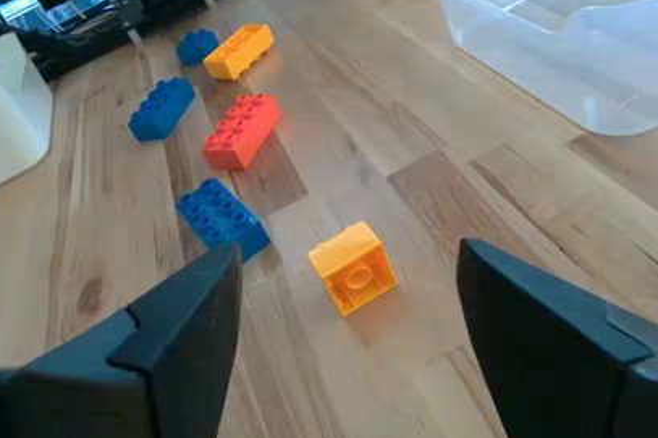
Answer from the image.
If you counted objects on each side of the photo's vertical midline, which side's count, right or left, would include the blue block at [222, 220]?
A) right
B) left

B) left

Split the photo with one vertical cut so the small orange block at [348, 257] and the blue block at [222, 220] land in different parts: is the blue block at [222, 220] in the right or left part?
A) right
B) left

B) left

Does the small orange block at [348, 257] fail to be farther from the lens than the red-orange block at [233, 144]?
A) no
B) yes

B) yes

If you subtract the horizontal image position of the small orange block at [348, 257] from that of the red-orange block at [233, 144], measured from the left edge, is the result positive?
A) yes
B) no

B) no

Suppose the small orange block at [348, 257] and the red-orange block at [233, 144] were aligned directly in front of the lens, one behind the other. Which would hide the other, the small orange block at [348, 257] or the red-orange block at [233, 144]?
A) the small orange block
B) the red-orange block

A) the small orange block

